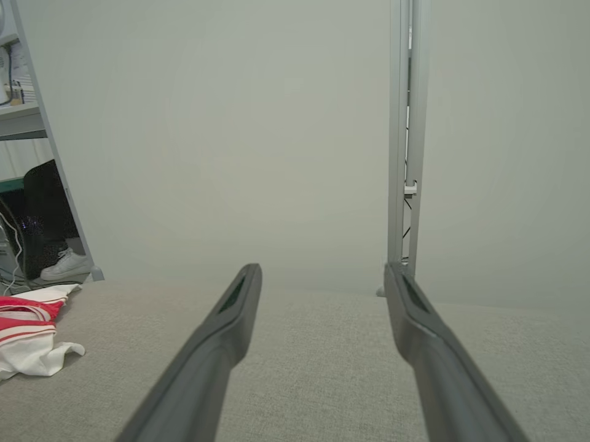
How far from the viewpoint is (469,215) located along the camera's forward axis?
60.3cm

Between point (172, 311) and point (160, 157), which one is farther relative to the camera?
point (160, 157)

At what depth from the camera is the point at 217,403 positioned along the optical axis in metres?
0.071

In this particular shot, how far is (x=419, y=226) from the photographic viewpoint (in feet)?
2.130

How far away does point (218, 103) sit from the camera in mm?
703

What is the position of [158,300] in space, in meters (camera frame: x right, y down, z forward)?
(-0.215, 0.126, 0.495)

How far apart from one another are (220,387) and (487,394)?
0.190 feet

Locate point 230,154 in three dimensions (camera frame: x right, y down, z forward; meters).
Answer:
(-0.152, -0.158, 0.735)

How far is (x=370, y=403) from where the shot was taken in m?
0.255

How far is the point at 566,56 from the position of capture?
1.514 ft

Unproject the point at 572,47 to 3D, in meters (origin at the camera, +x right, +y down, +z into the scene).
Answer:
(0.462, -0.291, 0.454)

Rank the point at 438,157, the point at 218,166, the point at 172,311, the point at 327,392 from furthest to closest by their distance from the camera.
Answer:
the point at 218,166, the point at 438,157, the point at 172,311, the point at 327,392

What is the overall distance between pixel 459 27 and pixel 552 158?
292 mm

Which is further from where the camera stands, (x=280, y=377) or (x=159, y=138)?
(x=159, y=138)

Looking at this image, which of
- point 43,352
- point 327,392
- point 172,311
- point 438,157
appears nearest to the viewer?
point 327,392

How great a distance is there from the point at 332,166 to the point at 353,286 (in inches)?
11.68

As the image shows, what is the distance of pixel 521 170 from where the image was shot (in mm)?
541

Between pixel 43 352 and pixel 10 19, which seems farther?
pixel 10 19

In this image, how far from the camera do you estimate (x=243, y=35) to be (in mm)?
632

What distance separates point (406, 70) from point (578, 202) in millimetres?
407

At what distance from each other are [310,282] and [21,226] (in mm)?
1527

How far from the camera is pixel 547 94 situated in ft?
1.604

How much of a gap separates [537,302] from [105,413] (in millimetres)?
760
